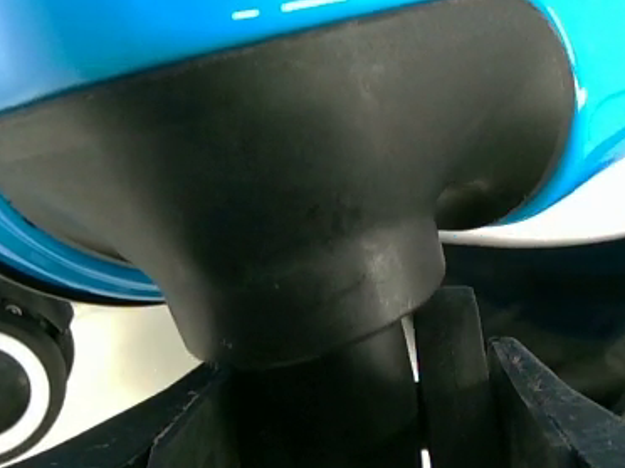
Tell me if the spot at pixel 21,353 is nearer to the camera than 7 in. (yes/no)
No.

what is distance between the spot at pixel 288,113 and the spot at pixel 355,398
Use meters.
About 0.049 m.

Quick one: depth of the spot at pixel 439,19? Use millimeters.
About 91 mm.

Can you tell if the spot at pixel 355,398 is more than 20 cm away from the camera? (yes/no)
No.

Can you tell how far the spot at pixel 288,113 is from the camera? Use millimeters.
About 89 mm.

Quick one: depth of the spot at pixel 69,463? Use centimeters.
About 7.5 cm.

